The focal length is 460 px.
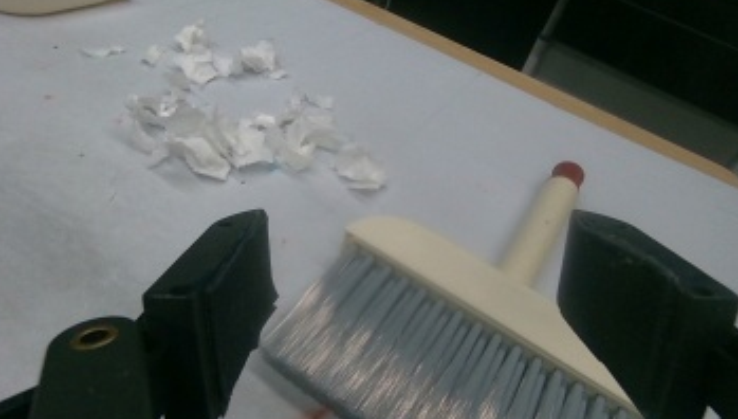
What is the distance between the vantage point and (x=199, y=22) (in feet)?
1.296

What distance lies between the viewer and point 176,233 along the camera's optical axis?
223 mm

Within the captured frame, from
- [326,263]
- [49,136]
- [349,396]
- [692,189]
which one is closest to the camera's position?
[349,396]

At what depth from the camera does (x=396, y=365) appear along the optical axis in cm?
19.4

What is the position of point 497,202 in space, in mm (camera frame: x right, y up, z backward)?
(86, 5, -305)

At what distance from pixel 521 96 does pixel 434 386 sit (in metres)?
0.330

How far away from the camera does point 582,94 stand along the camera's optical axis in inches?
64.29

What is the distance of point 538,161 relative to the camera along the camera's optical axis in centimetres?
35.6

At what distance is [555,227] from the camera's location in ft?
0.935

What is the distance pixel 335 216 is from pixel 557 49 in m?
1.598

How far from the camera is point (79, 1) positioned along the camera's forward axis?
356 millimetres

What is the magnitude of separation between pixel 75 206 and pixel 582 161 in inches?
13.91

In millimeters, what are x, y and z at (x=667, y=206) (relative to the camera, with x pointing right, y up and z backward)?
(234, 3, -354)

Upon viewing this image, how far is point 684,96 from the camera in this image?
1.488m

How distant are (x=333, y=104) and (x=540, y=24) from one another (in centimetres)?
148.4

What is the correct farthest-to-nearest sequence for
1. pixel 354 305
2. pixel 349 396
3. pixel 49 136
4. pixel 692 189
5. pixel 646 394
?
1. pixel 692 189
2. pixel 49 136
3. pixel 354 305
4. pixel 349 396
5. pixel 646 394

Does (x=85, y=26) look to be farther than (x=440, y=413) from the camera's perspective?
Yes

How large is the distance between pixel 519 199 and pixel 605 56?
149.4 cm

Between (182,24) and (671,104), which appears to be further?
(671,104)

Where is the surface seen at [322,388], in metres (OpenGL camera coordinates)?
(-0.018, -0.071, -0.180)

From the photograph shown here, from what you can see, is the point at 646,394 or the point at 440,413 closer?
the point at 646,394

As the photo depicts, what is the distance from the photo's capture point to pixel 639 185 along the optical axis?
36.8 centimetres

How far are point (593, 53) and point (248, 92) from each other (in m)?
1.548
